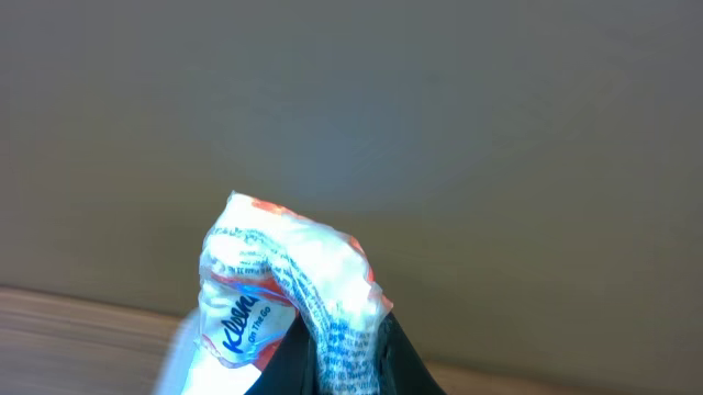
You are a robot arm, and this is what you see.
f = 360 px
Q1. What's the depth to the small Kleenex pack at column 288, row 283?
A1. 88 millimeters

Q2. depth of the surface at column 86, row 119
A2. 191 millimeters

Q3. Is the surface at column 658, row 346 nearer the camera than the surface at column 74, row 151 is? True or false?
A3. false

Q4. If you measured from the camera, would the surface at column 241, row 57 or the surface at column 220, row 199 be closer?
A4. the surface at column 241, row 57

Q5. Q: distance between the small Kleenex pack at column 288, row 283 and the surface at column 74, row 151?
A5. 189 millimeters

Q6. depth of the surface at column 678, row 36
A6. 147 millimeters

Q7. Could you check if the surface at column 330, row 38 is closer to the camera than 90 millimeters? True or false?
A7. false

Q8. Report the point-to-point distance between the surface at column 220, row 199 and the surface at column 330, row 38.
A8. 113 millimeters

